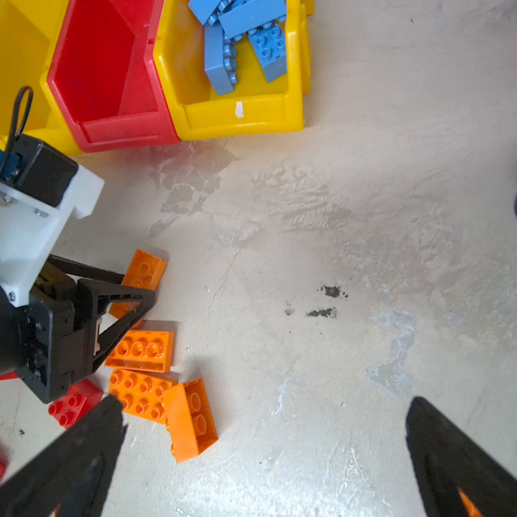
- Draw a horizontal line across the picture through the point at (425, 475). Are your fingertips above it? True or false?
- true
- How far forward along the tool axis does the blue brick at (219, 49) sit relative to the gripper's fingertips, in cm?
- 27.3 centimetres
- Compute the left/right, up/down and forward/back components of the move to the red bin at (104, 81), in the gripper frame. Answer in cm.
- left: 17.8 centimetres; up: 10.3 centimetres; forward: 31.8 centimetres
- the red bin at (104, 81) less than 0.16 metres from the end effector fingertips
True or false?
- false
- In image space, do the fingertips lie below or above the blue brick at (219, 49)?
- below
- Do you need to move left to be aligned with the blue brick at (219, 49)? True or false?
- true
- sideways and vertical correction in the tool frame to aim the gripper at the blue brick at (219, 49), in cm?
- left: 4.0 centimetres; up: 12.7 centimetres
